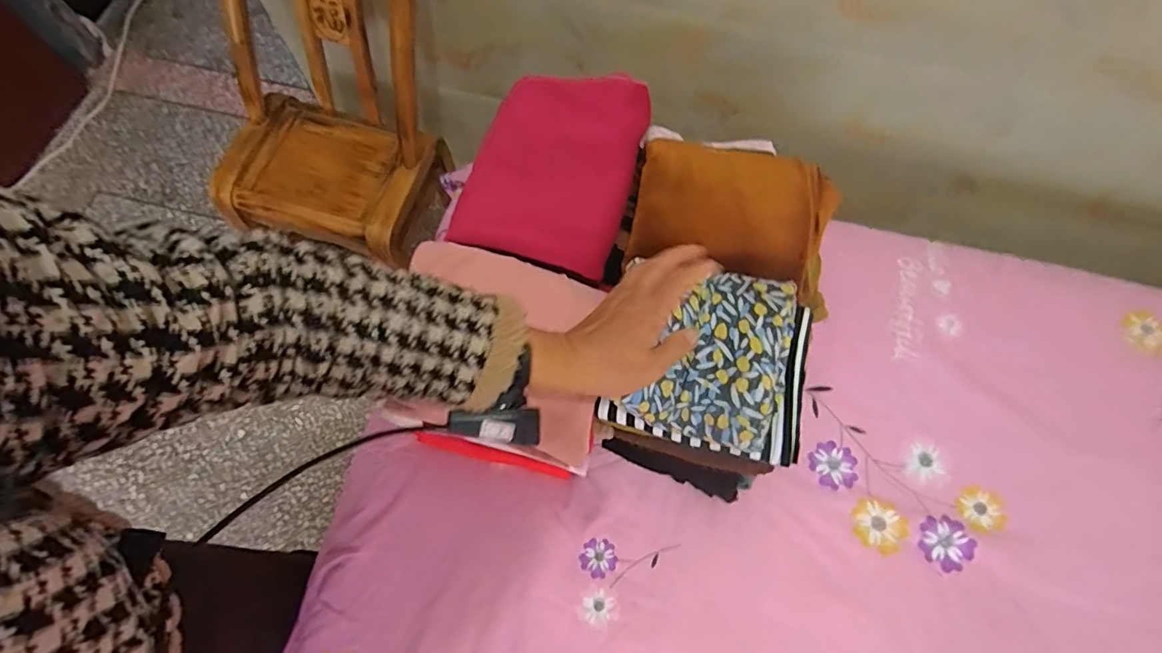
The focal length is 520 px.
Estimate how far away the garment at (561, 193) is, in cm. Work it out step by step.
Edge pixels: (624, 75), (563, 273)
Real size ≈ 24.0 cm
Apparent size = sqrt((624 - 563)^2 + (273 - 75)^2) = 207 px
Depth = focal length * real size / apparent size = 520 * 24.0 / 207 = 60.3 cm
